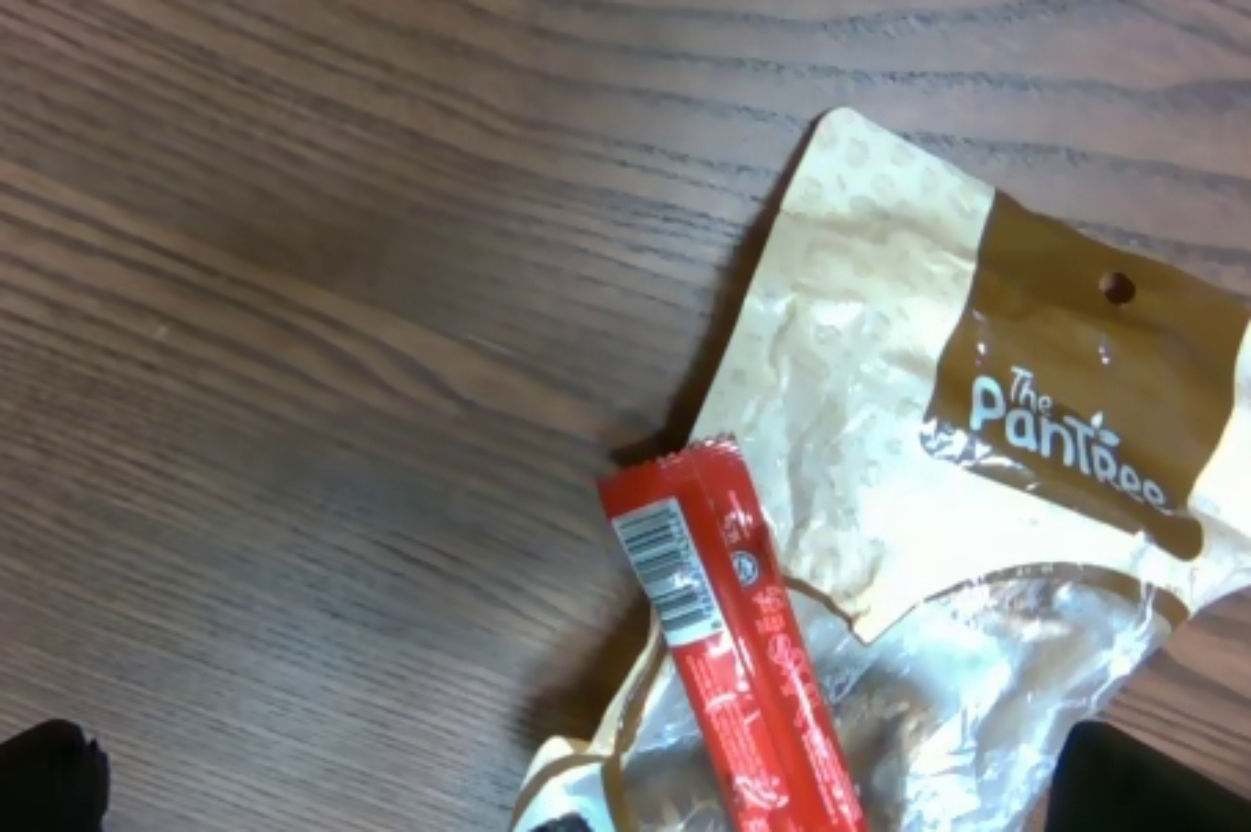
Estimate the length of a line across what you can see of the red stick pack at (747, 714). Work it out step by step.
Actual size: about 2.7 cm
Endpoints: (703, 730), (817, 690)
Size in the image = sqrt((817 - 703)^2 + (730 - 690)^2) = 121 px
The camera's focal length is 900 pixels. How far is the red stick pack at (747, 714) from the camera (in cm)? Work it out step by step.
Depth = focal length * actual size / size in the image = 900 * 2.7 / 121 = 20.1 cm
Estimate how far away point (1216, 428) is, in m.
0.199
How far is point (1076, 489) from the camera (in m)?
0.191
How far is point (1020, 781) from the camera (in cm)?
21.1
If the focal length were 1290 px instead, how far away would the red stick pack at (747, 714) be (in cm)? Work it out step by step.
Depth = focal length * actual size / size in the image = 1290 * 2.7 / 121 = 28.8 cm
